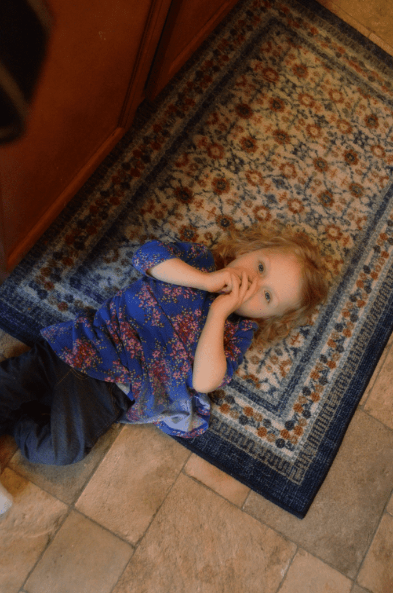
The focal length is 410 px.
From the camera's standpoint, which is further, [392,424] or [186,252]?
[392,424]

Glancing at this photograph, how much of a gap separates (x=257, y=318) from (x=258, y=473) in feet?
1.54

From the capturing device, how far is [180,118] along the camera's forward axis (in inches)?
52.9

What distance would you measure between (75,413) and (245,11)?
1.49 m

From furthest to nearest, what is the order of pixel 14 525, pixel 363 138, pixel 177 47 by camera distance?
pixel 363 138 > pixel 177 47 > pixel 14 525

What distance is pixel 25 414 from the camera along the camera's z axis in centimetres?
106

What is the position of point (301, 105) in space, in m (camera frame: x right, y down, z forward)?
(0.38, -0.69, 1.46)

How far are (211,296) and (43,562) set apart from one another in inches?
32.3

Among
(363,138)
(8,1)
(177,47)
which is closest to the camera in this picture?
(8,1)

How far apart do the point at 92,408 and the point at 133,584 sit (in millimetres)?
503

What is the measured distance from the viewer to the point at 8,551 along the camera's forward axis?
1049 mm

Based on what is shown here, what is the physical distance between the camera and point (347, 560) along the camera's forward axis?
1.22 metres

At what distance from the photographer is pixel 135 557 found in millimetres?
1108

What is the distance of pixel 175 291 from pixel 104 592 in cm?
82

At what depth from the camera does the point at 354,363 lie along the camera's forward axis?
4.32ft

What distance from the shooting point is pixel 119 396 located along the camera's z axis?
3.50 ft

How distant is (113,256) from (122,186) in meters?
0.22

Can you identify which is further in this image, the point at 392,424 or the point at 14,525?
the point at 392,424

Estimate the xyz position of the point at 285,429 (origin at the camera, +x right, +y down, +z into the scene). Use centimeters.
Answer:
(27, 41, 125)

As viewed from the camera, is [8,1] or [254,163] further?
[254,163]

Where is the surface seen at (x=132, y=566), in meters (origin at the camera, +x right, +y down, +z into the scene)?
(-0.17, 0.73, 1.10)

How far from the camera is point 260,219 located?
135 centimetres

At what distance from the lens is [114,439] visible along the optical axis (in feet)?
3.82
